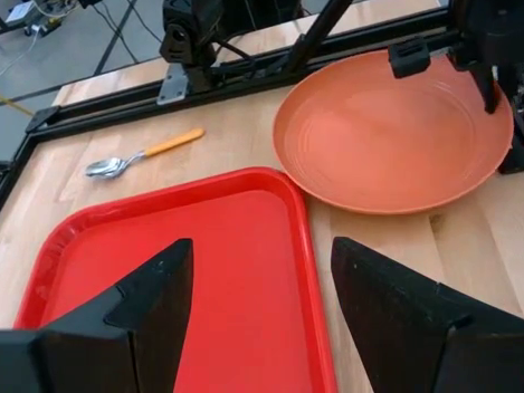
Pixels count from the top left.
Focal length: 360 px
1. from the fingertips, is the red tray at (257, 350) under 20cm away
[1] Yes
[2] No
2
